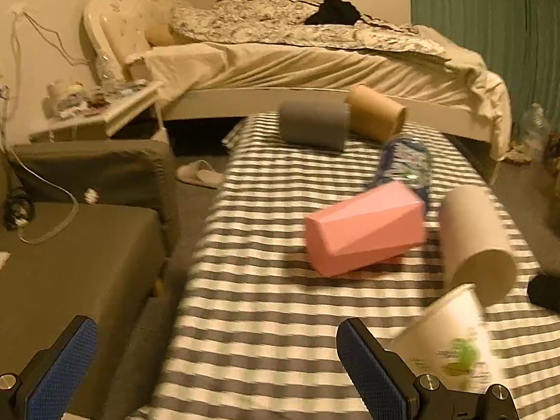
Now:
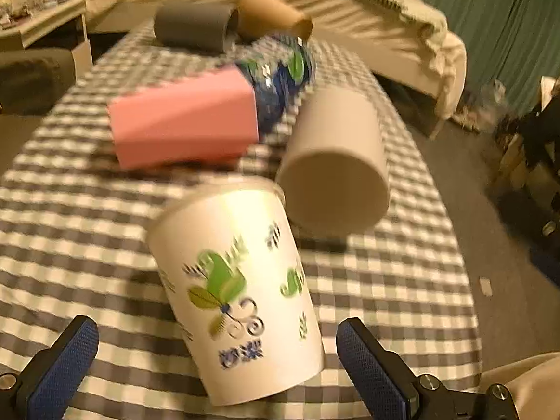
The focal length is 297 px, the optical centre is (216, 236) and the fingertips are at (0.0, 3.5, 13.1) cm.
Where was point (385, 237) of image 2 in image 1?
[507, 300]
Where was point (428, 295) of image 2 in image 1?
[539, 337]
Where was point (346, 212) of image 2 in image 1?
[492, 290]
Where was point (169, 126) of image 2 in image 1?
[368, 239]
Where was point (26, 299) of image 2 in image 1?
[269, 403]
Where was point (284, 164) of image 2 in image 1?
[454, 263]
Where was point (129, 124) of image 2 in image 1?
[341, 239]
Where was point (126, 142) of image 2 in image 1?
[338, 255]
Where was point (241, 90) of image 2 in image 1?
[414, 203]
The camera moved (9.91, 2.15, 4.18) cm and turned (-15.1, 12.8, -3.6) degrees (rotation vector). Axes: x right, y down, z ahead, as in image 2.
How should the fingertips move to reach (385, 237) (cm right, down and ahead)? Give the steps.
Same point in image 1: (507, 300)
Lens distortion: too large to triangulate
Estimated depth: about 19.3 cm
Right of the camera: about 12.4 cm
Down from the camera: about 0.1 cm
From the fingertips = (right, down, depth) - fingertips = (12.4, 0.1, 19.3) - (0.0, 3.5, 13.1) = (12.4, -3.4, 6.2) cm
Between the fingers? no
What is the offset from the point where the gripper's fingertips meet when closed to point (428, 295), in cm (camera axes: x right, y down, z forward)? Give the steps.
Same point in image 1: (539, 337)
Lens distortion: too large to triangulate
Estimated depth: about 16.9 cm
Right of the camera: about 15.1 cm
Down from the camera: about 4.2 cm
From the fingertips = (right, down, depth) - fingertips = (15.1, 4.2, 16.9) - (0.0, 3.5, 13.1) = (15.1, 0.7, 3.8) cm
Between the fingers? no
